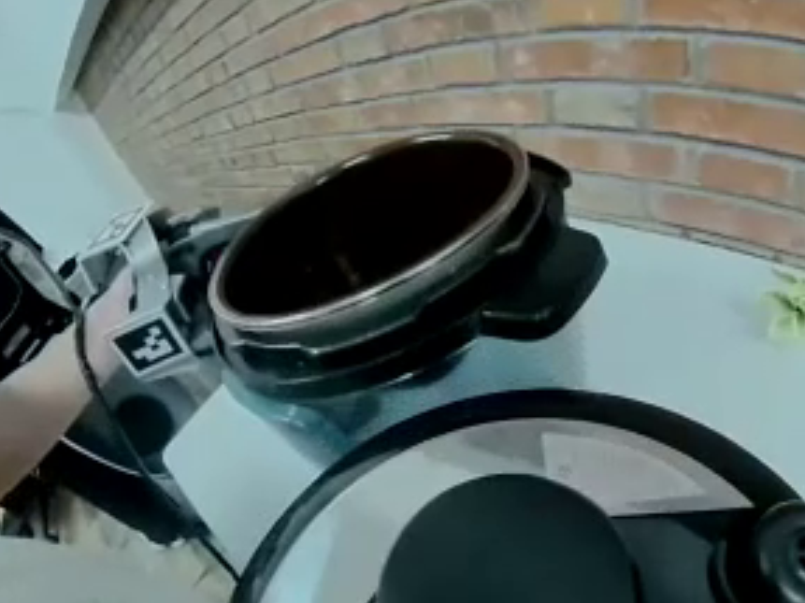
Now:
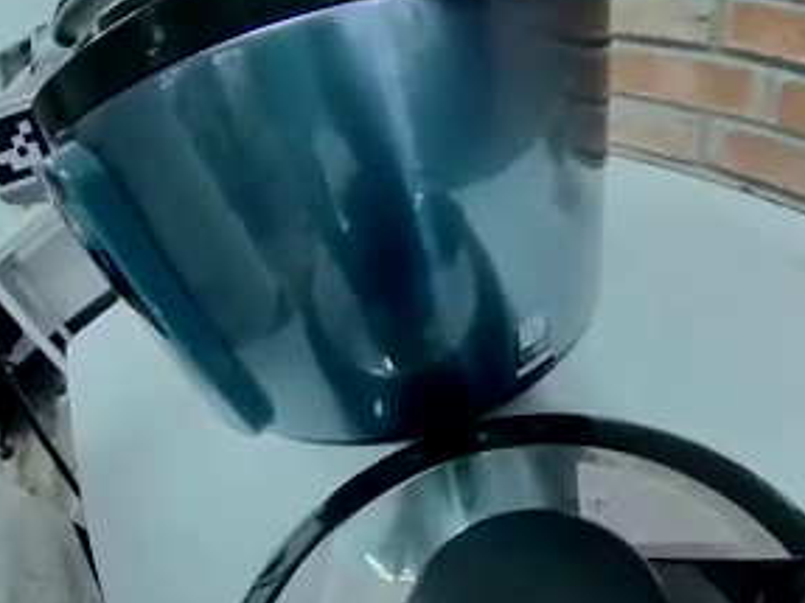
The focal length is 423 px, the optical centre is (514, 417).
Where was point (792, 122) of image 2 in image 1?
[712, 182]
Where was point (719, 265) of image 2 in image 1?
[665, 321]
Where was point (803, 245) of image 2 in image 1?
[729, 285]
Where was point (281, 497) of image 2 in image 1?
hidden
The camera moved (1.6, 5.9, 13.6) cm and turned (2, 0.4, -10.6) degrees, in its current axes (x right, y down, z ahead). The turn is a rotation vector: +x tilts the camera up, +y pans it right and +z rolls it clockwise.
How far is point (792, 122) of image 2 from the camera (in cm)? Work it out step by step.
Match in image 1: (712, 182)
Lens distortion: too large to triangulate
Estimated depth ≈ 29.7 cm
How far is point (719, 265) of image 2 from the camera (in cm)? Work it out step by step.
Match in image 1: (665, 321)
Lens distortion: too large to triangulate
Estimated depth ≈ 29.2 cm
